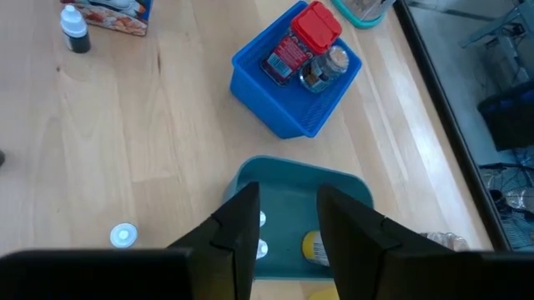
TCP line-up move for the tiny white round cap ... Left: 11 cm, then down: 7 cm.
the tiny white round cap observed depth ... 19 cm.
hand lateral shift for the small dark bottle ... Left: 17 cm.
